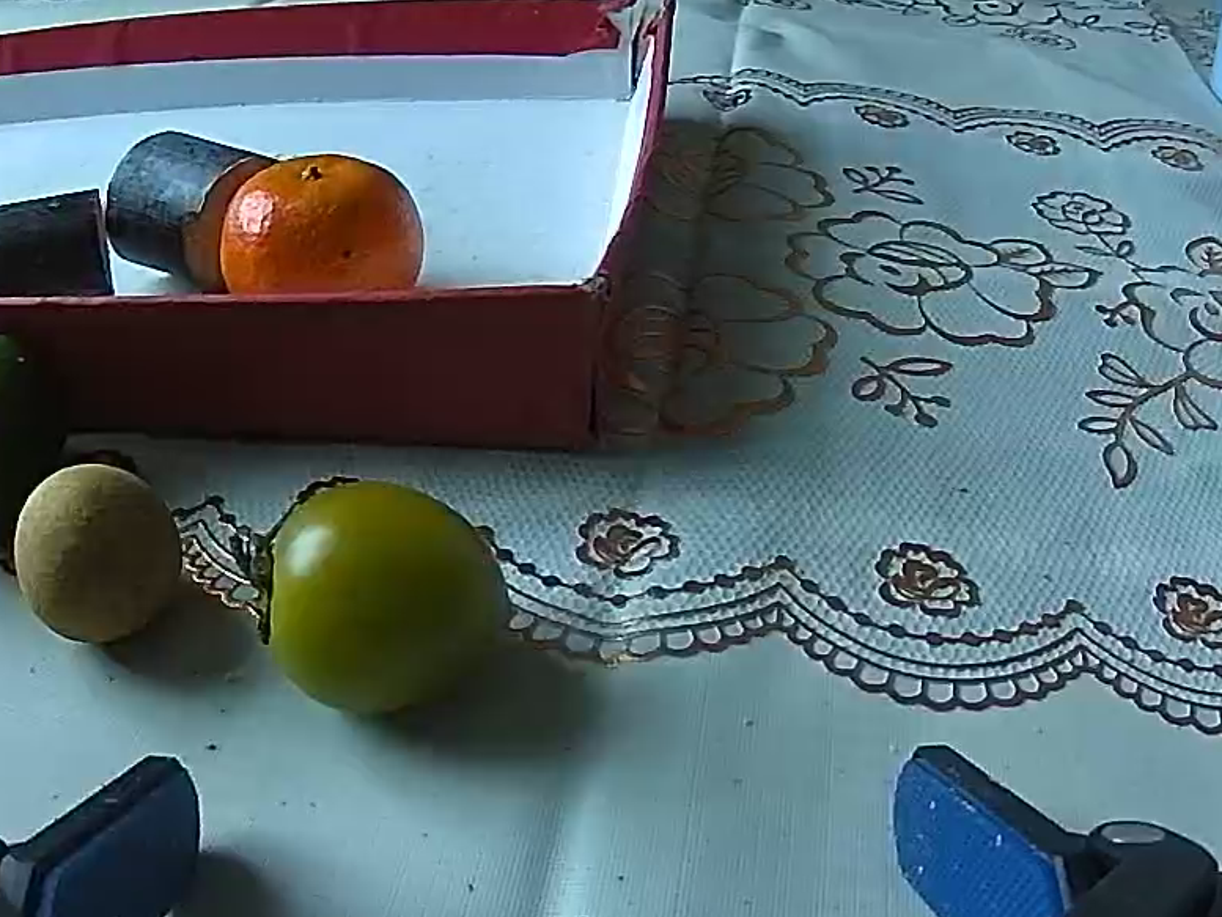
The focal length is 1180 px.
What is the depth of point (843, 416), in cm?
23.0
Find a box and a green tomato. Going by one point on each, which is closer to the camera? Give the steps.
Box: at (519, 114), depth ≈ 34.9 cm
Green tomato: at (387, 596), depth ≈ 15.9 cm
Depths: 15.9 < 34.9
Closer to the camera: green tomato
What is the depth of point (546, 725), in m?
0.170
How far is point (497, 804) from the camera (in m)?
0.159
